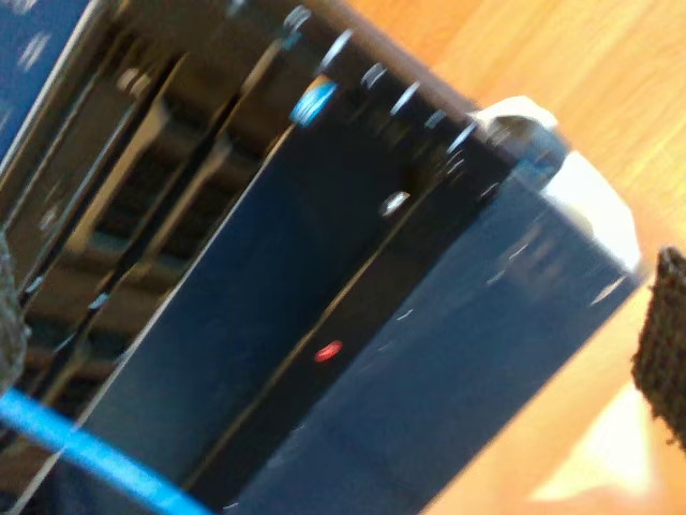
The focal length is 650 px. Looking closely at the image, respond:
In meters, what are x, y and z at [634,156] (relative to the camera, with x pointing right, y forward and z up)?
(0.191, 0.443, 0.067)

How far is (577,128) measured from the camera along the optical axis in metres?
0.443

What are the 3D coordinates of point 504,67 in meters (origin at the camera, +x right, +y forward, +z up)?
(0.105, 0.448, 0.128)

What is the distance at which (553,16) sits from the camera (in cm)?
43.2

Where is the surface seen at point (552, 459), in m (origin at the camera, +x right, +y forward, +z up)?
(0.145, 0.474, -0.147)

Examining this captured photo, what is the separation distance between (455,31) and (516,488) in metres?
0.336

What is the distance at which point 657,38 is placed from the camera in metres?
0.419

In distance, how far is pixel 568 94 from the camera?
439 mm

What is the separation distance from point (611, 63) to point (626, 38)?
0.058 feet

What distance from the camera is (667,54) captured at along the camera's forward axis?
421 millimetres

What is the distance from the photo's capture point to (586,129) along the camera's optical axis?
443 mm

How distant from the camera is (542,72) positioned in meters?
0.439

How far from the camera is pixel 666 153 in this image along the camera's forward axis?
44.1cm

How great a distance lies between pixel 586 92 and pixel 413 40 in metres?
0.137

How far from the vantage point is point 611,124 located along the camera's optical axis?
44.0 cm
